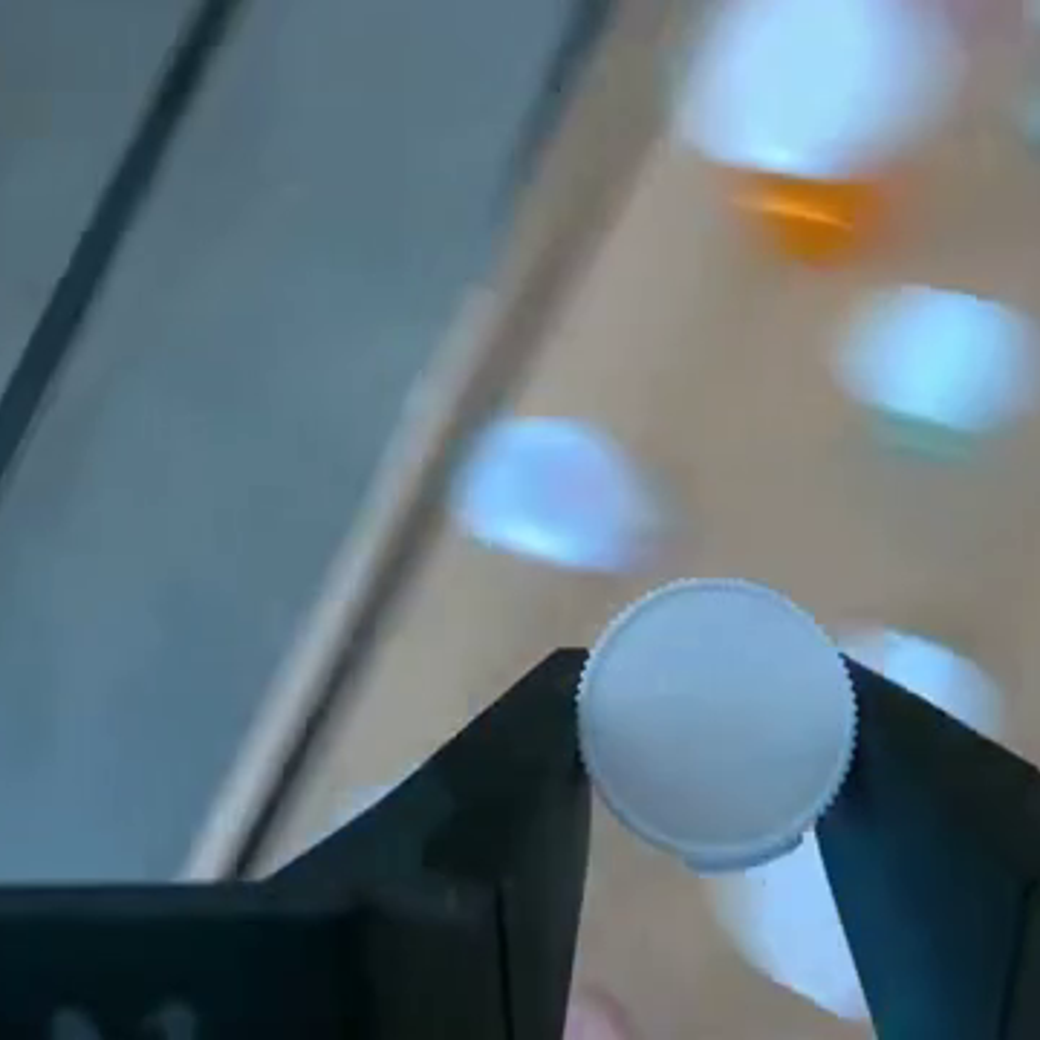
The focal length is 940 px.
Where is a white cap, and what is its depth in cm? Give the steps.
Pixel: (715, 720)
Opposite edges: (599, 636), (829, 800)
Size in the image = sqrt((829 - 599)**2 + (800 - 636)**2) = 282 px
Real size ~ 2.6 cm
Depth = focal length * real size / size in the image = 940 * 2.6 / 282 = 8.7 cm
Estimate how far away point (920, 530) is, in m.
0.29
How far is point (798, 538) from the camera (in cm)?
30.1
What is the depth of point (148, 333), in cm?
126.3
